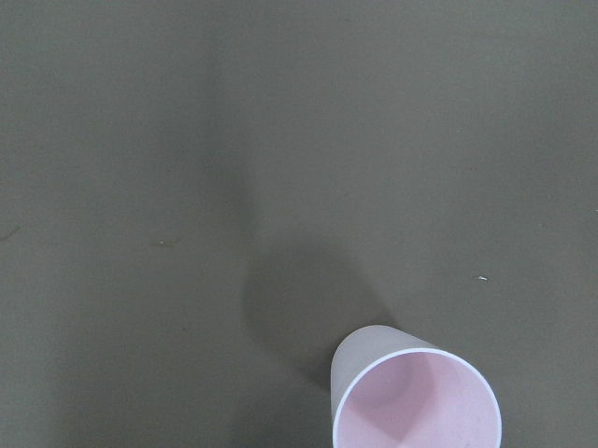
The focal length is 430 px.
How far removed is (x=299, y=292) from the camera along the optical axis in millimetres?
270

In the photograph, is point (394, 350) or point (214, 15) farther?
point (214, 15)

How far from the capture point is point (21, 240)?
0.258 m

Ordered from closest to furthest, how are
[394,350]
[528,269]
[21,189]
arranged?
[394,350], [21,189], [528,269]

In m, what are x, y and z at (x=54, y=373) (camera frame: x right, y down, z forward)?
(-0.148, 0.089, 0.262)

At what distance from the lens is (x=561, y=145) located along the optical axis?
278 mm

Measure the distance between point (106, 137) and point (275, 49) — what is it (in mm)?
115

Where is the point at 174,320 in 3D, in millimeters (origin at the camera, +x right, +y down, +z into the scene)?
(-76, 58, 266)

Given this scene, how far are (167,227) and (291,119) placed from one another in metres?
0.100

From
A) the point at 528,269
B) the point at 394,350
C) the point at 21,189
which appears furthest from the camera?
the point at 528,269

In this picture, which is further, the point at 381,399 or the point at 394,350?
the point at 381,399

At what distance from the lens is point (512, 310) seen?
279 millimetres

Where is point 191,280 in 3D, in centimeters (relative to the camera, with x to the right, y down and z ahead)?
(-6.6, 3.3, 26.6)

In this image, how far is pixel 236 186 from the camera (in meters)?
0.266

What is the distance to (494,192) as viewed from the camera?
27.6 centimetres

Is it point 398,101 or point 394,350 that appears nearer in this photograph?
point 394,350

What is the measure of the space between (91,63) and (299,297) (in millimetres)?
188

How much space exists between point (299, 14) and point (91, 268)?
0.199 m

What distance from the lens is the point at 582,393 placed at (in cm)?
28.4

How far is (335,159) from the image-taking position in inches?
10.59

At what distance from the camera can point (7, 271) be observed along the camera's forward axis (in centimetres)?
25.9

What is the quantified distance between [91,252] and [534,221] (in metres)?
0.277

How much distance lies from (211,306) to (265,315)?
0.111ft
